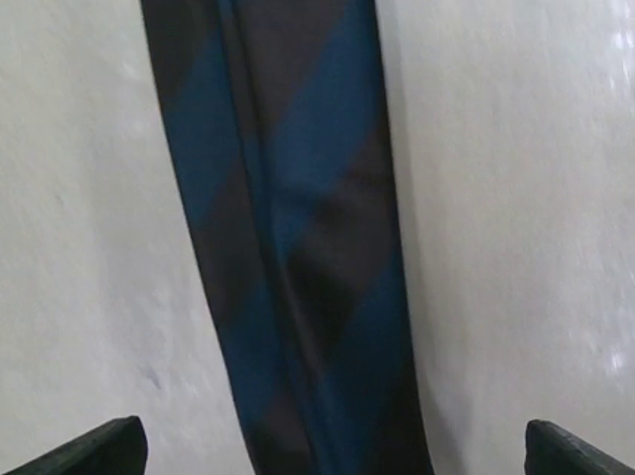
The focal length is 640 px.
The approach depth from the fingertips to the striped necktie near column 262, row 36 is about 73 mm.
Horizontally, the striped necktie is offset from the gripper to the left.
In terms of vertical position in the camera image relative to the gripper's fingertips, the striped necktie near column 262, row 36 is further up.
